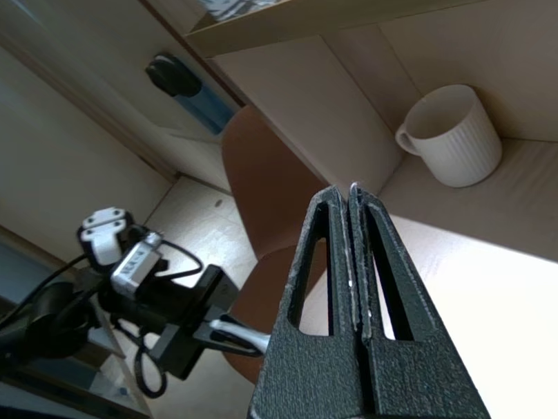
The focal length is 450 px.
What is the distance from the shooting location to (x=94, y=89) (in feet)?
7.002

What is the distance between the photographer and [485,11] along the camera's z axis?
0.434m

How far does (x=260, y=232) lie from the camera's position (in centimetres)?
124.5

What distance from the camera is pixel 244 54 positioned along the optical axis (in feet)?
1.583

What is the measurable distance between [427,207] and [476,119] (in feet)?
0.427

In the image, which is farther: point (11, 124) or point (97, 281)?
point (11, 124)

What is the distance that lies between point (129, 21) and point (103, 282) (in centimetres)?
90.3

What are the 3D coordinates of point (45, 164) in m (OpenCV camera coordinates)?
(-1.216, -0.237, 2.416)

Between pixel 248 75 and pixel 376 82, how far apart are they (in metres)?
0.200

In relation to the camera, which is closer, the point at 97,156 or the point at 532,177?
the point at 532,177

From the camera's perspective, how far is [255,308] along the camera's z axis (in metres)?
1.155

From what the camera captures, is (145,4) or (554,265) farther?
(145,4)

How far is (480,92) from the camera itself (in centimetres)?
52.8

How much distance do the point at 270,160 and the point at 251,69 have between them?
1.971 feet

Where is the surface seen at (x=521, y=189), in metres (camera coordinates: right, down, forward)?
(0.279, -0.023, 0.498)

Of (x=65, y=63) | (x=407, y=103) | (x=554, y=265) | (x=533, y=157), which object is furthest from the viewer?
(x=65, y=63)

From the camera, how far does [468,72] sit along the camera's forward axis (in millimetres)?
518

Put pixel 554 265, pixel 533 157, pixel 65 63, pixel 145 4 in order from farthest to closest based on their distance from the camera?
pixel 65 63, pixel 145 4, pixel 533 157, pixel 554 265

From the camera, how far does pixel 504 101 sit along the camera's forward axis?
0.516m

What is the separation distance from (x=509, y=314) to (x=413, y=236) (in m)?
0.163

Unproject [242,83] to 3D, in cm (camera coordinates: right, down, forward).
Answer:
(-3.8, -13.6, 48.7)

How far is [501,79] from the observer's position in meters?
0.491

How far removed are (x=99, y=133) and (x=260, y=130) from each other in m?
1.801
